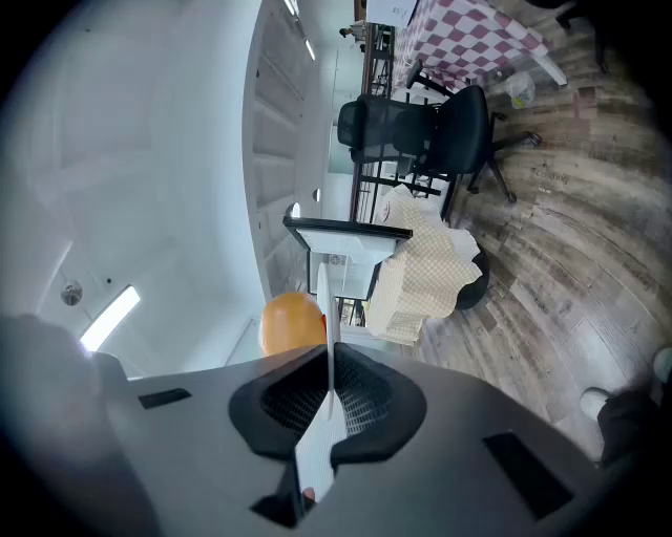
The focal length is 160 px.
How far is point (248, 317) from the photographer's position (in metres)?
2.391

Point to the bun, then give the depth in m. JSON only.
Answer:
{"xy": [292, 324], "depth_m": 0.126}

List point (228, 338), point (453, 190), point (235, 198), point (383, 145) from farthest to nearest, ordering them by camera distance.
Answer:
point (228, 338) > point (235, 198) > point (453, 190) > point (383, 145)

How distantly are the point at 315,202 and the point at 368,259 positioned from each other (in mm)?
4084

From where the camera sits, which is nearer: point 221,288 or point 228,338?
point 228,338

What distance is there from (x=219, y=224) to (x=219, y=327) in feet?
5.350

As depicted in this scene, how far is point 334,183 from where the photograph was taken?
4012 millimetres

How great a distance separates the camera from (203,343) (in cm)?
187.2

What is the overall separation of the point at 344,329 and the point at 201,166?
9.557 ft

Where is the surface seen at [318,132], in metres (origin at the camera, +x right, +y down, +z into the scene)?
(-0.406, -3.331, 3.295)

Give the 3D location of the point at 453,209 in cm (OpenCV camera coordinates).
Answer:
(114.8, -54.6, 129.0)

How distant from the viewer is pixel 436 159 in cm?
75.4

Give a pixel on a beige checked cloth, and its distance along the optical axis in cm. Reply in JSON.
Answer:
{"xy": [429, 276], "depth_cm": 63.1}

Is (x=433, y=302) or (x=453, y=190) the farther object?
(x=453, y=190)

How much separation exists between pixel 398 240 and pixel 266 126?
3556 mm

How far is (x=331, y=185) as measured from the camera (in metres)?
4.055

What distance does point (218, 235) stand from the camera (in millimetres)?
1830

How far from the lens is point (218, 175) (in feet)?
4.633

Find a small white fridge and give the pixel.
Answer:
(347, 255)

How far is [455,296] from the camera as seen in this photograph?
24.66 inches
